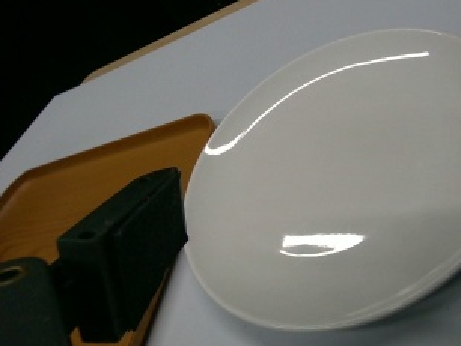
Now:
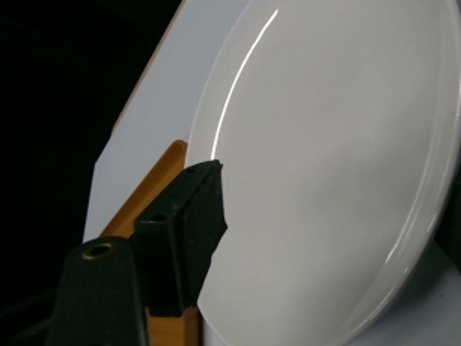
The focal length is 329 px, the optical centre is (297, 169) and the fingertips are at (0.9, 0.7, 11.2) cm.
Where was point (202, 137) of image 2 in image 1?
[231, 126]
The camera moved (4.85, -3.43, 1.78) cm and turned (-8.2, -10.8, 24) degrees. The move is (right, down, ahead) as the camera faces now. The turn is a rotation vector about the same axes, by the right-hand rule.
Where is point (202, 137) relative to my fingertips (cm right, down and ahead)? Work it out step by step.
Same point in image 1: (231, 126)
Lens distortion: small
Without the rotation = (231, 126) rotated by (8.2, 10.8, -24) degrees = (270, 98)
Parallax in x = 270 - 202 = 68 px
Pixels from centre = 270 - 297 = -27 px
Depth = (focal length * move right - pixels from centre * move ahead) / parallax = (329 * 4.85 - (-27) * 1.78) / 68 = (1595.65 - (-48.06)) / 68 = 1643.71 / 68 = 24.2 cm
Right of the camera = (x - centre x) * depth / focal length = (202 - 297) * 24.2 / 329 = -7.0 cm
Down from the camera = (y - centre y) * depth / focal length = (137 - 169) * 24.2 / 329 = -2.4 cm
Offset = (right, down, depth) - fingertips = (-7.0, -2.4, 24.2) - (0.9, 0.7, 11.2) = (-7.9, -3.1, 13.0) cm
Between the fingers? no
